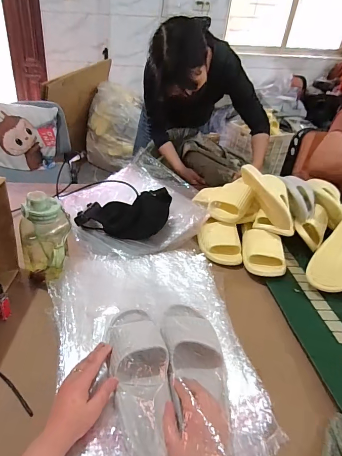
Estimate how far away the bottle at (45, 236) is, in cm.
71.0
